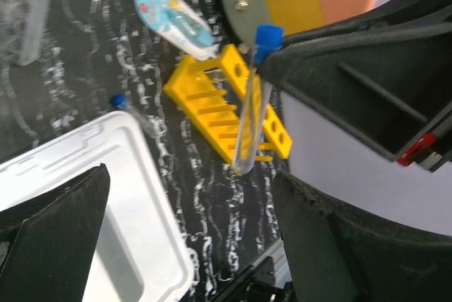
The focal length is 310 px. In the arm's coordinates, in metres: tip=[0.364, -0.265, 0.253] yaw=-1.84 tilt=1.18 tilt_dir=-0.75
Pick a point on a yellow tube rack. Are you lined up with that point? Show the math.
Yellow tube rack: pixel (190, 89)
Where the gripper would land if lowered vertically: (21, 169)
Offset right in the image ≈ 0.238 m
Offset up in the image ≈ 0.123 m
Image right, in the arm's axes = (cos(yaw), sin(yaw)) = (cos(-1.84), sin(-1.84)) = (-0.266, -0.964)
Image up, in the arm's axes = (-sin(yaw), cos(yaw)) = (0.964, -0.266)
Move = offset right × image right + offset up × image up = 0.238 × (-0.266, -0.964) + 0.123 × (0.964, -0.266) = (0.055, -0.262) m
Target = tip + move = (0.364, -0.265) + (0.055, -0.262) = (0.419, -0.527) m
Length of the move = √(0.055² + (-0.262)²) = 0.268 m
Lined up (within 0.02 m)? 0.268 ≥ 0.02, so no
